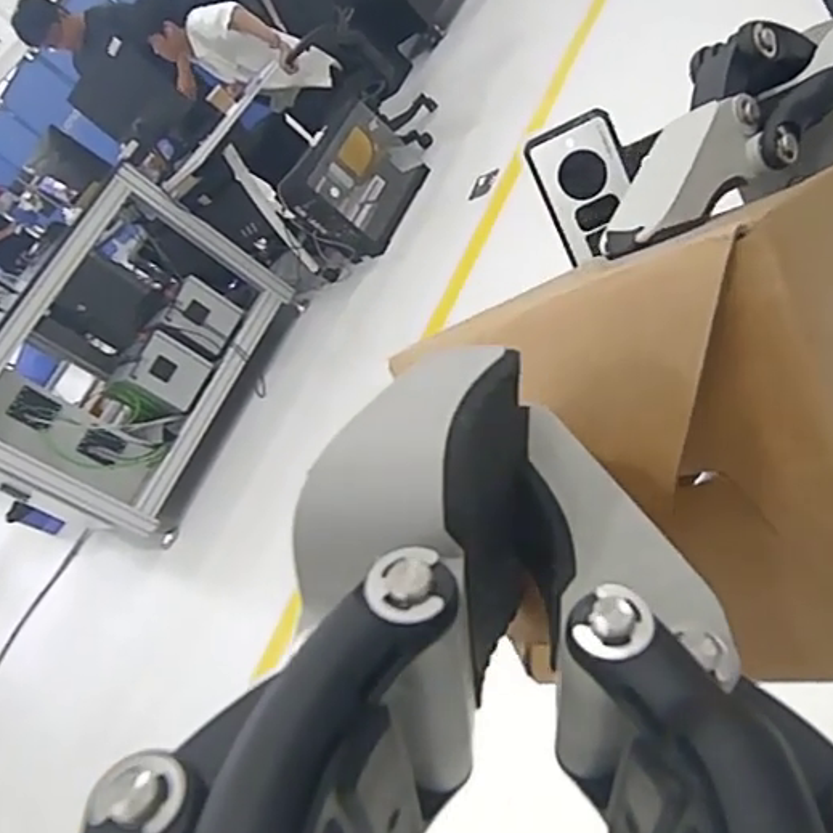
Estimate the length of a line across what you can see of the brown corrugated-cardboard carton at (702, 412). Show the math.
True size ≈ 9.1 cm
Opposite edges: (639, 254), (808, 679)
Size in the image = √((808 - 639)² + (679 - 254)²) = 457 px
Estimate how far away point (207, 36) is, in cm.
296.0
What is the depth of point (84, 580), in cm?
338.7
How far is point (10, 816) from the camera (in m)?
2.665
